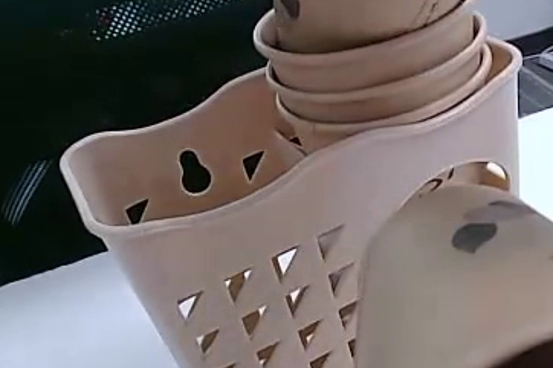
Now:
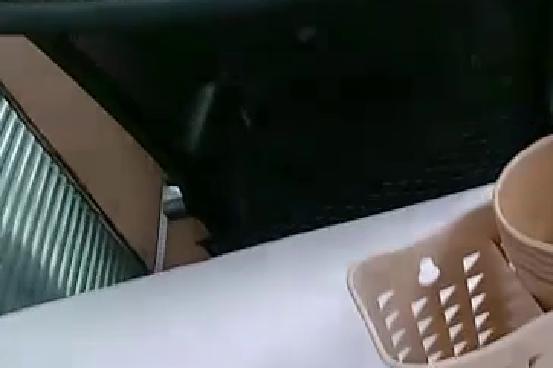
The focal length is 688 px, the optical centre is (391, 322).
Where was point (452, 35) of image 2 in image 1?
hidden
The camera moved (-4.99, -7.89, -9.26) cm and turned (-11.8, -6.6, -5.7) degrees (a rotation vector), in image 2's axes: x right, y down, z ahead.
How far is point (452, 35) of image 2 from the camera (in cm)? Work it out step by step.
In image 1: hidden, so can't triangulate
Depth by eye ≈ 60.7 cm
